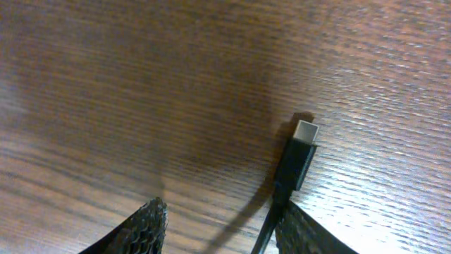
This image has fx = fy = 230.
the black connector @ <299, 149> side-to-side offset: right 29 millimeters
